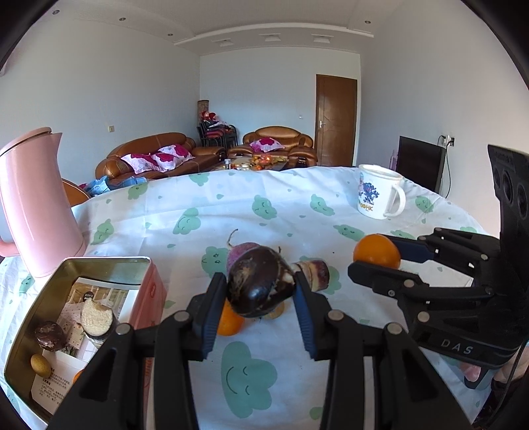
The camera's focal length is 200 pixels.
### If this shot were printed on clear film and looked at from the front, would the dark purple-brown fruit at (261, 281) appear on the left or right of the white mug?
left

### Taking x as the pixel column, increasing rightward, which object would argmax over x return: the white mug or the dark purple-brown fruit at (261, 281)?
the white mug

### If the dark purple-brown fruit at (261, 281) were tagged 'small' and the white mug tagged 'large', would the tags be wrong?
no

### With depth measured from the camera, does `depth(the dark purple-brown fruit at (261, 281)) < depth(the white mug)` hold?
yes

